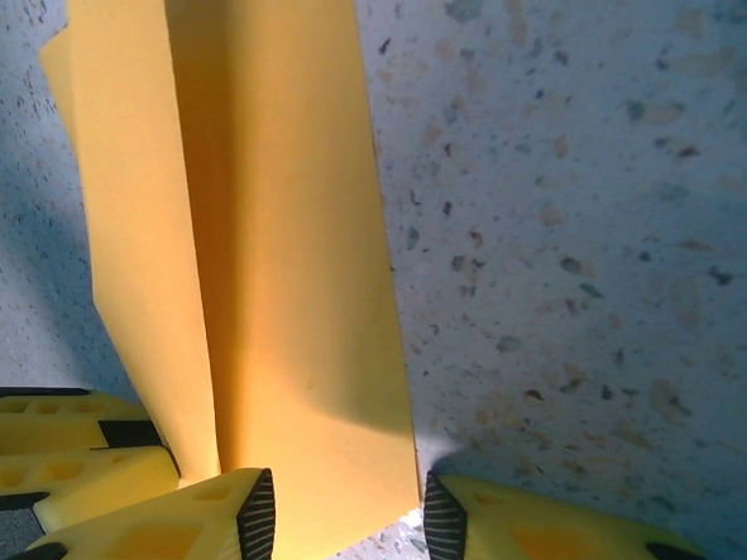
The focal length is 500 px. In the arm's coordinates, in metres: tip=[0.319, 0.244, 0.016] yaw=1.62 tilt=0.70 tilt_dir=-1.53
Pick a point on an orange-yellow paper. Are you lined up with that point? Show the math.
Orange-yellow paper: pixel (223, 120)
Spot straight below the gripper: (380, 465)
Offset right in the picture ≈ -0.034 m
Offset up in the picture ≈ 0.064 m
Picture right, in the arm's axes = (cos(yaw), sin(yaw)) = (cos(1.62), sin(1.62)) = (-0.049, 0.999)
Picture up, in the arm's axes = (-sin(yaw), cos(yaw)) = (-0.999, -0.049)
Move = offset right × picture right + offset up × picture up = -0.034 × (-0.049, 0.999) + 0.064 × (-0.999, -0.049) = (-0.062, -0.037) m
Target = tip + move = (0.319, 0.244) + (-0.062, -0.037) = (0.257, 0.207) m
Length of the move = √((-0.062)² + (-0.037)²) = 0.072 m
Lined up (within 0.02 m)? 0.072 ≥ 0.02, so no
